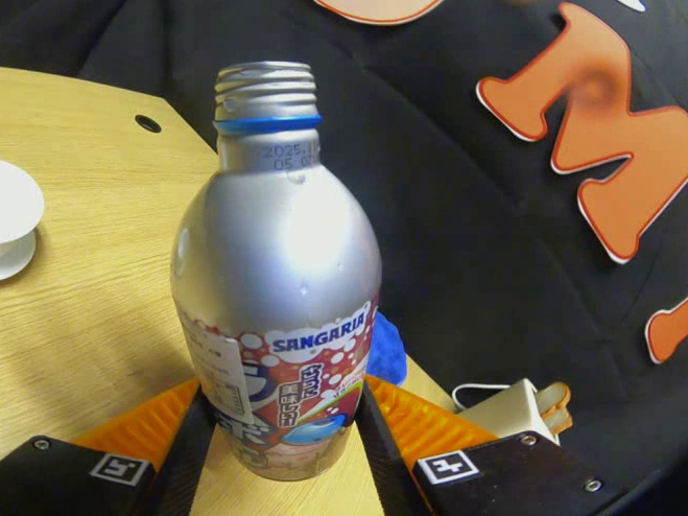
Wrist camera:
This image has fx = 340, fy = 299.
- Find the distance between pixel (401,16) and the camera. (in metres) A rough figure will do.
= 0.40
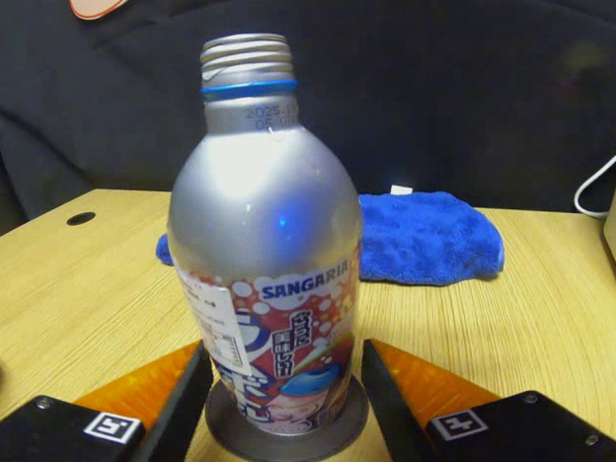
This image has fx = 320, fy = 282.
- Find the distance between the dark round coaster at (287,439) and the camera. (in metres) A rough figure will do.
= 0.13
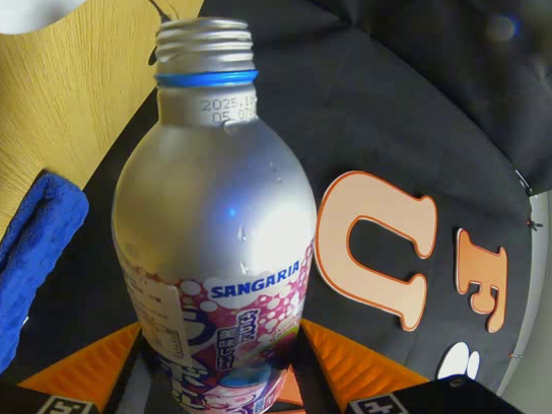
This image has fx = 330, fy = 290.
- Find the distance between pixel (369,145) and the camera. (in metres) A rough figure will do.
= 0.71
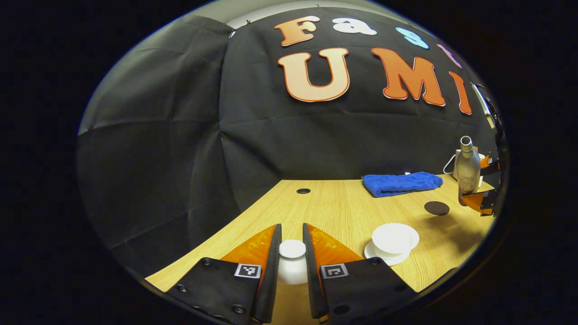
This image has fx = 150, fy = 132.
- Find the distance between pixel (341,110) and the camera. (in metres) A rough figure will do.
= 0.53
